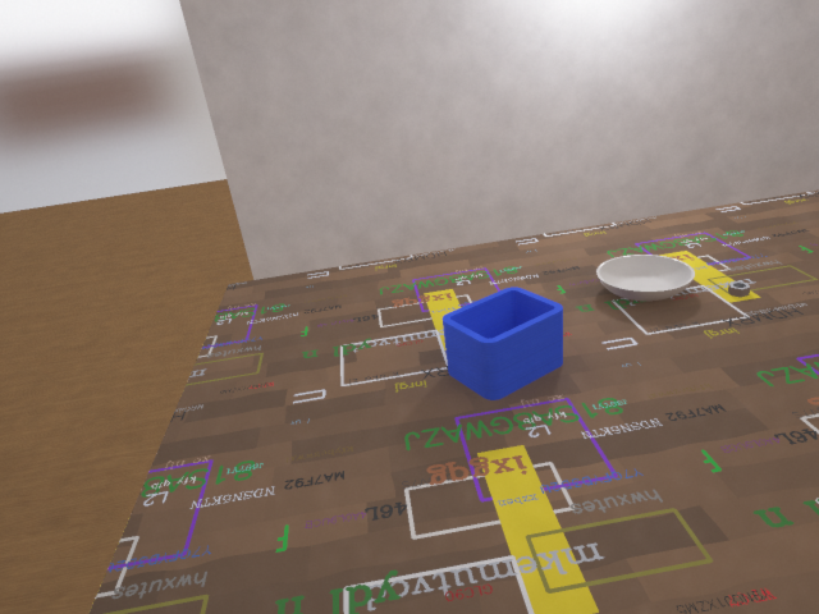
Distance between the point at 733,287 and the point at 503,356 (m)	0.319 metres
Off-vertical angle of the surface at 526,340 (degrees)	0°
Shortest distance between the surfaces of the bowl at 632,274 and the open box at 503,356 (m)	0.123 metres
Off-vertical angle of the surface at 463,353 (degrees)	0°
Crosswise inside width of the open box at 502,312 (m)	0.061 metres
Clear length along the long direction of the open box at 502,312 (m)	0.085 metres
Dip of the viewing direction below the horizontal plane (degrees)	26°
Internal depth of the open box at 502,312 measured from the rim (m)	0.055 metres
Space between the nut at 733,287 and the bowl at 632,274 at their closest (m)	0.041 metres
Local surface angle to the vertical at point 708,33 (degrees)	0°
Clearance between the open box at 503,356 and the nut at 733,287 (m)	0.234 metres
